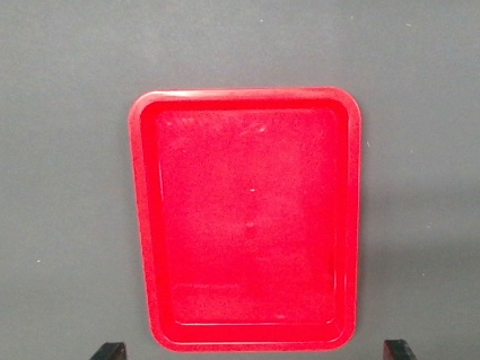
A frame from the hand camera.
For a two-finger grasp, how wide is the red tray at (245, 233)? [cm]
27 centimeters.
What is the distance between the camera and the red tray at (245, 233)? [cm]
56 centimeters.
